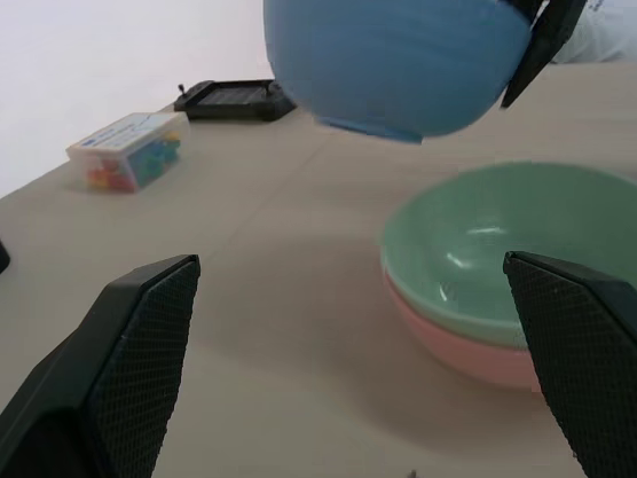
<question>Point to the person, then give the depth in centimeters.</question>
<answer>I can't find the person in this picture.</answer>
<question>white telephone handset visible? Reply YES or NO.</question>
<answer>NO</answer>
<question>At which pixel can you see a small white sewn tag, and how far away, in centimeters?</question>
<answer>I can't see the small white sewn tag here.</answer>
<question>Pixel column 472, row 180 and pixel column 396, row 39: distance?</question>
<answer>approx 11.5 cm</answer>
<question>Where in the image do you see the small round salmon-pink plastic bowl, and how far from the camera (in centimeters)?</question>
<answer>column 466, row 347, 19.3 cm</answer>
